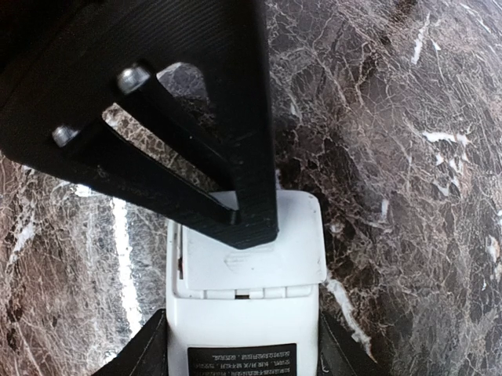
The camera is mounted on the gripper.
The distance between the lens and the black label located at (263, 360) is 7.7 centimetres.
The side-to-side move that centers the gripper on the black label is 0.6 centimetres right.
